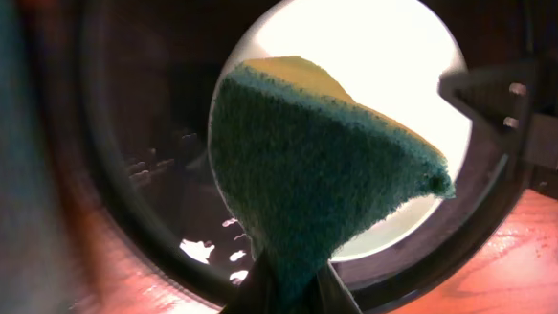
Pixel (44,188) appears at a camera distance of 18.4 cm.
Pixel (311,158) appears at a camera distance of 7.9 cm.
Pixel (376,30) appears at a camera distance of 21.0 cm.
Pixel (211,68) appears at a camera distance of 18.9 cm.
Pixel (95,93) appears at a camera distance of 17.8 cm.
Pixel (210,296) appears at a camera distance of 22.3 cm.
